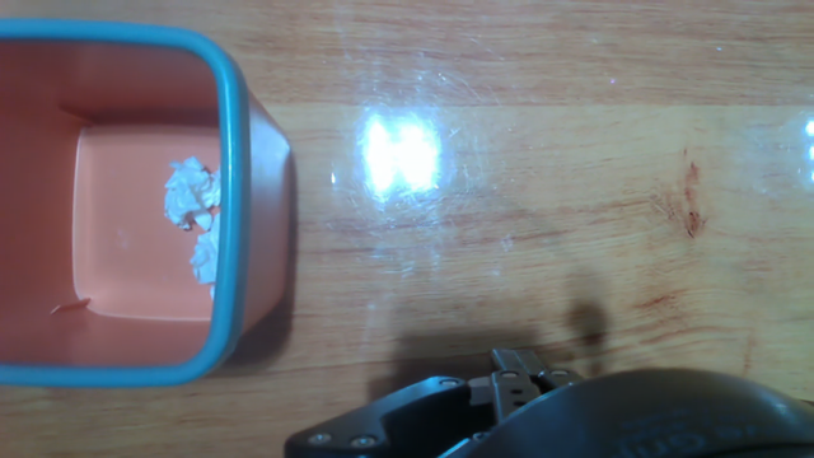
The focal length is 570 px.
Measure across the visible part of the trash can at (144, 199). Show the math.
Physical size: about 15.5 cm
Opposite edges: (144, 26), (144, 386)
Size in the image = 386 - 26 = 360 px
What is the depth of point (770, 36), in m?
0.402
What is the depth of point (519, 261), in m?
0.402
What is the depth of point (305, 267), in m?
0.401
